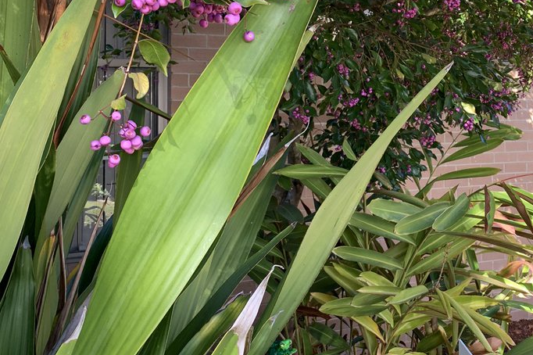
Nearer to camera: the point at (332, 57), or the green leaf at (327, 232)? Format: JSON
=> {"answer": "green leaf at (327, 232)"}
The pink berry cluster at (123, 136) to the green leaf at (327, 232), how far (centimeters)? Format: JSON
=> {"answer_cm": 33}
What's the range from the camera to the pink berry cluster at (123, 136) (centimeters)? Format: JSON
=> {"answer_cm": 111}
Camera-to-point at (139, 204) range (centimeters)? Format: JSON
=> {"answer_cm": 102}
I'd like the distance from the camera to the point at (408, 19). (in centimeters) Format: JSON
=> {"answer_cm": 276}
